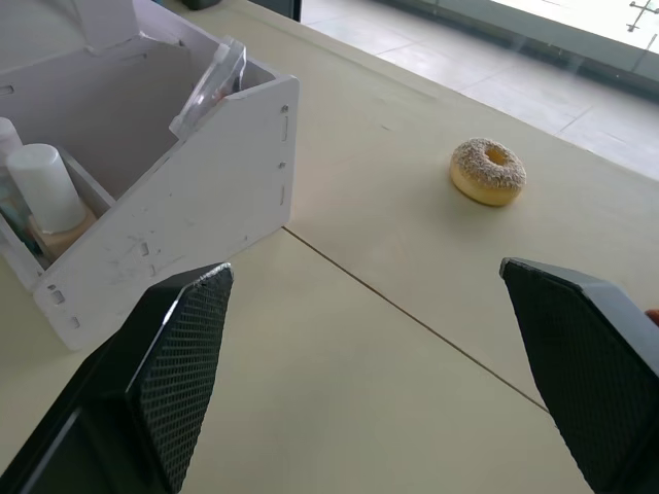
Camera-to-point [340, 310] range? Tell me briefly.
Around 30.7 cm.

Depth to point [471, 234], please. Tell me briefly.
That's 38.2 cm.

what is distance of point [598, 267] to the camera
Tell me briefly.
Approximately 37.3 cm.

